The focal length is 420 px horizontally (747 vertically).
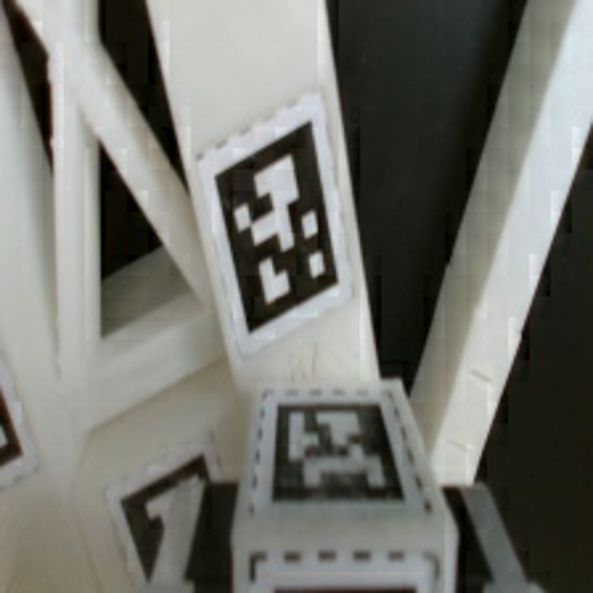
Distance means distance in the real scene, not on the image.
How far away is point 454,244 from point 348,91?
0.207 feet

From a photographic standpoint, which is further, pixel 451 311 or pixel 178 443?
pixel 451 311

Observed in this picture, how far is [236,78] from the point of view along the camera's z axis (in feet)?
0.254

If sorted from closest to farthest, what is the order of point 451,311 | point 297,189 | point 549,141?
point 297,189 < point 549,141 < point 451,311

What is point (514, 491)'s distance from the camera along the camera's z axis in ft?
0.733

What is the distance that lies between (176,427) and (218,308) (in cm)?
2.0

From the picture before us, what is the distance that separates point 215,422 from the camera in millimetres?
90

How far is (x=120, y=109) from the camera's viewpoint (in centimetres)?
8.6

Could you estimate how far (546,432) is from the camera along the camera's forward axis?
0.713ft

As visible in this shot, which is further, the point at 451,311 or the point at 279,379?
the point at 451,311

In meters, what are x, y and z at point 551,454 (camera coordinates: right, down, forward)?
(0.132, 0.048, 0.220)

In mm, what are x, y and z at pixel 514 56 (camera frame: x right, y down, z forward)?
(88, -54, 172)

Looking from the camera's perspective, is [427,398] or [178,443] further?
[427,398]

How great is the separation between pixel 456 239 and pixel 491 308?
0.101 feet

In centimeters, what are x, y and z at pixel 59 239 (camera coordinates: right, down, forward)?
(-5.1, -0.6, 8.9)

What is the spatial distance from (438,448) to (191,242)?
0.125m

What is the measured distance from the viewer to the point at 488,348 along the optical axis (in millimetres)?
167

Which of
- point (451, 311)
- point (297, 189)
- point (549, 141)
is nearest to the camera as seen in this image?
point (297, 189)

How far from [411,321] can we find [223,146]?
0.138 metres

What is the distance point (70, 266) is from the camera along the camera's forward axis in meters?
0.091

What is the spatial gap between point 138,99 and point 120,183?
0.070 feet

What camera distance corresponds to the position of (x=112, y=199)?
0.174 m

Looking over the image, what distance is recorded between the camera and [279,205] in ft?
0.268
